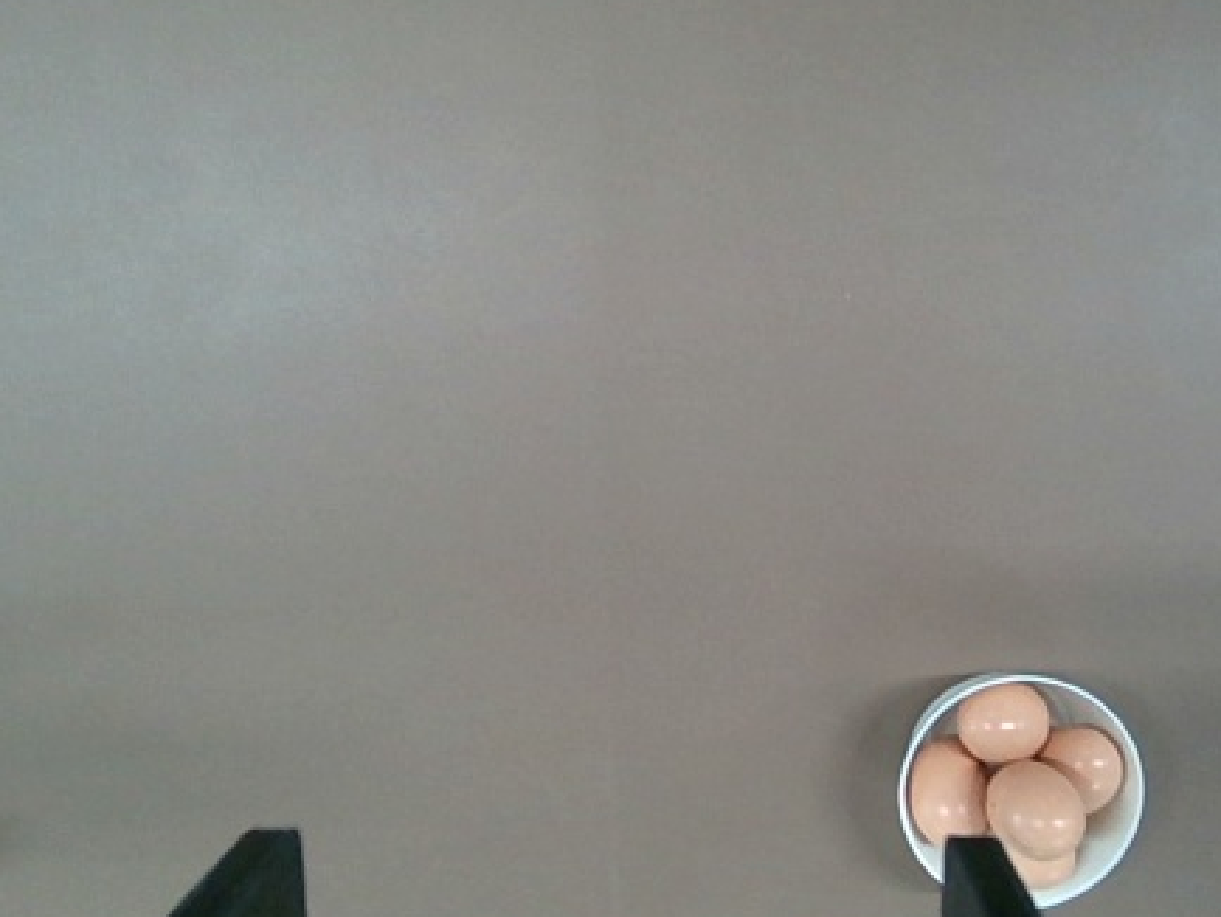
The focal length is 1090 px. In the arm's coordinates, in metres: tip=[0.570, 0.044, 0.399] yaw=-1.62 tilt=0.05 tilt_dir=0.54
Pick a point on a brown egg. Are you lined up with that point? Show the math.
Brown egg: at (943, 774)
Going straight down, the gripper lands at: (700, 525)
Error right in the image ≈ 0.118 m
Error up in the image ≈ -0.118 m
Image right, in the arm's axes = (cos(yaw), sin(yaw)) = (cos(-1.62), sin(-1.62)) = (-0.049, -0.999)
Image up, in the arm's axes = (-sin(yaw), cos(yaw)) = (0.999, -0.049)
Move = error right × image right + error up × image up = 0.118 × (-0.049, -0.999) + (-0.118) × (0.999, -0.049) = (-0.124, -0.112) m
Goal = tip + move = (0.570, 0.044) + (-0.124, -0.112) = (0.446, -0.068) m
Length of the move = √((-0.124)² + (-0.112)²) = 0.167 m
Lined up (within 0.02 m)? 0.167 ≥ 0.02, so no
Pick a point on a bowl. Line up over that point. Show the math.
Bowl: at (1112, 825)
Going straight down, the gripper lands at: (700, 525)
Error right in the image ≈ 0.201 m
Error up in the image ≈ -0.144 m
Image right, in the arm's axes = (cos(yaw), sin(yaw)) = (cos(-1.62), sin(-1.62)) = (-0.049, -0.999)
Image up, in the arm's axes = (-sin(yaw), cos(yaw)) = (0.999, -0.049)
Move = error right × image right + error up × image up = 0.201 × (-0.049, -0.999) + (-0.144) × (0.999, -0.049) = (-0.154, -0.194) m
Goal = tip + move = (0.570, 0.044) + (-0.154, -0.194) = (0.416, -0.150) m
Length of the move = √((-0.154)² + (-0.194)²) = 0.248 m
Lined up before the move (within 0.02 m)? 0.248 ≥ 0.02, so no
